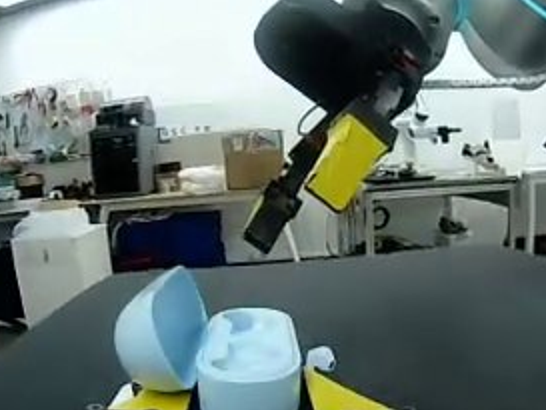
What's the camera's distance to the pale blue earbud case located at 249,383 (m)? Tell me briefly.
Approximately 0.08 metres.
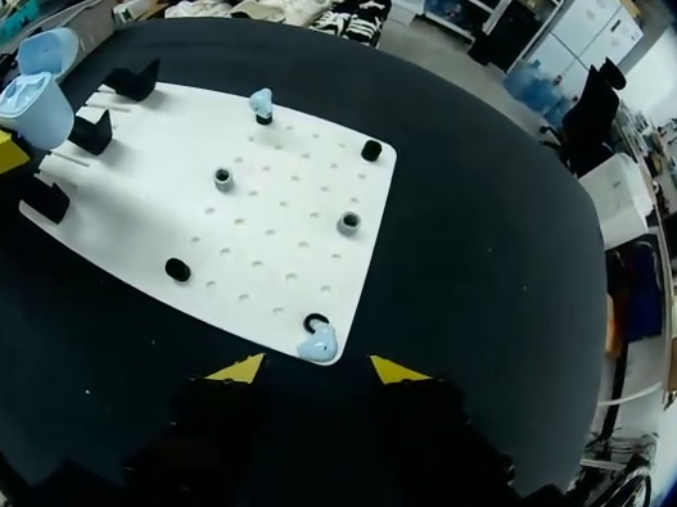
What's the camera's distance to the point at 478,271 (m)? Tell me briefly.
Approximately 0.19 metres.
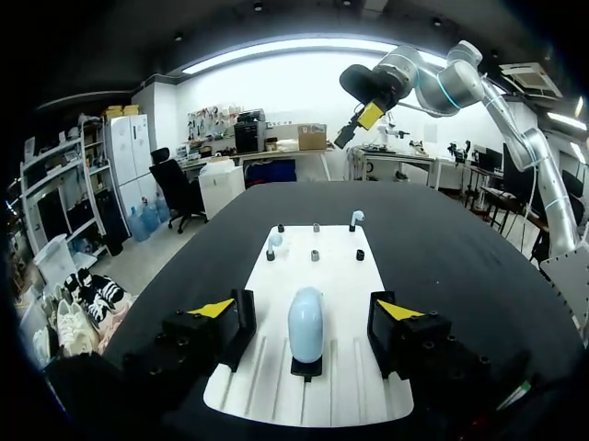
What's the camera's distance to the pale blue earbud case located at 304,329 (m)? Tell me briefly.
Approximately 0.11 metres.
